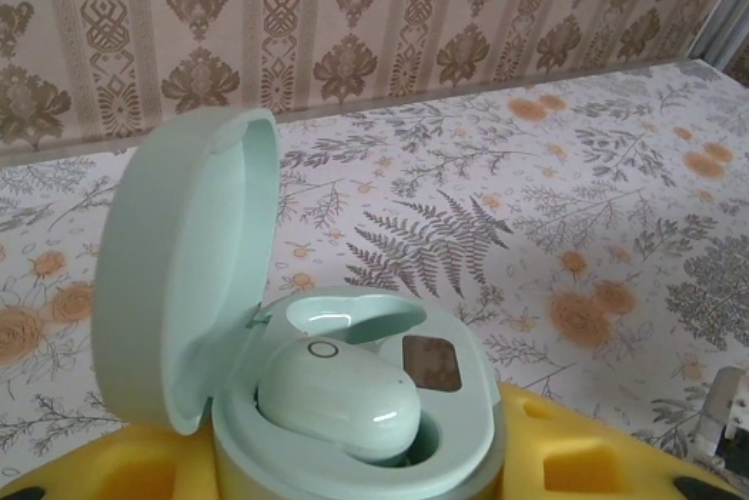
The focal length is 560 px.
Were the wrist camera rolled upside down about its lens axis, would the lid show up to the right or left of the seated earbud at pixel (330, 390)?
right
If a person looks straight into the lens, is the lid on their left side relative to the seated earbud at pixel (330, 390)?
no
